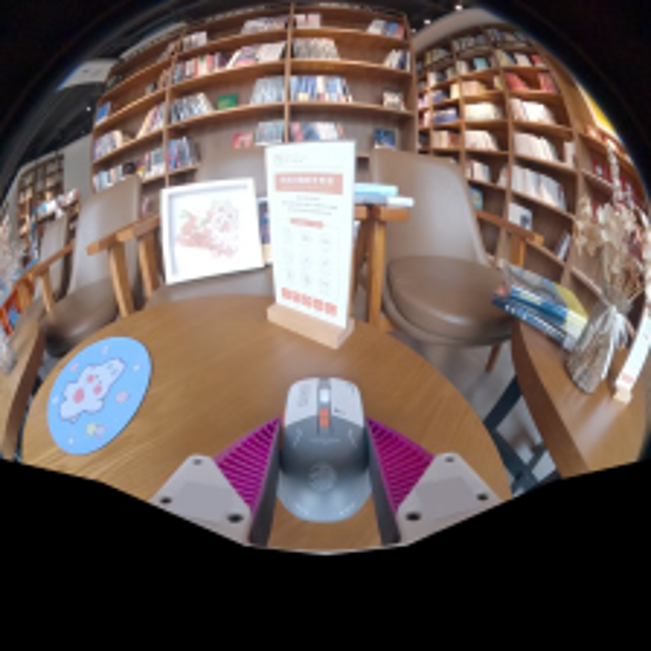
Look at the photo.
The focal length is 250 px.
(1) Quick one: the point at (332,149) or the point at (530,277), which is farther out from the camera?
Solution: The point at (530,277).
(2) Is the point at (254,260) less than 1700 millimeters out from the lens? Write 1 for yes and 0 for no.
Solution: 1
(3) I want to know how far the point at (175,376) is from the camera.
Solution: 239 millimeters.
